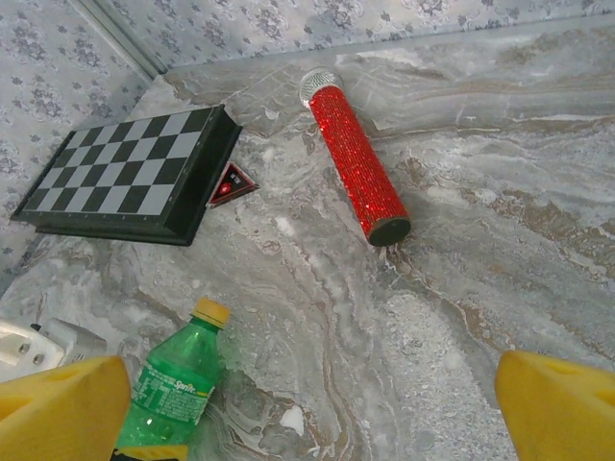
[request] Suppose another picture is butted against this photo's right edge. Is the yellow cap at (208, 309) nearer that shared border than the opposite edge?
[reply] no
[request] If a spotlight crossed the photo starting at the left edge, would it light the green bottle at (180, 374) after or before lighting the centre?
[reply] before
